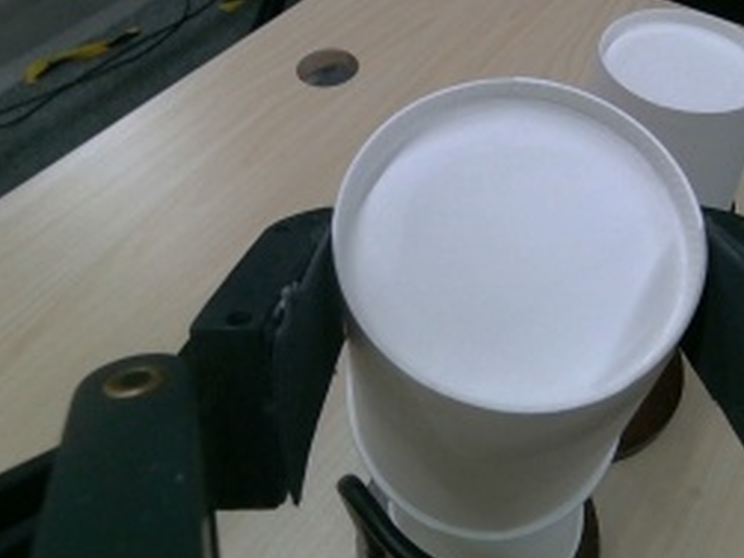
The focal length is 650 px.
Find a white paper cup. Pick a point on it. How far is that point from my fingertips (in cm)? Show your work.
Where the fingertips would meet: at (506, 257), depth ~ 11.4 cm
White paper cup: at (517, 221), depth ~ 9.3 cm
Ahead = object depth - fingertip depth = 9.3 - 11.4 = -2.1 cm
Right of the fingertips ~ 0.0 cm
Down from the fingertips ~ -0.7 cm
Distance = sqrt(ahead**2 + right**2 + down**2) = sqrt((-2.1)**2 + 0.0**2 + (-0.7)**2) = 2.2 cm
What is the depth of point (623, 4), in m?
0.579
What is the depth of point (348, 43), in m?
0.539
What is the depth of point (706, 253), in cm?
9.1
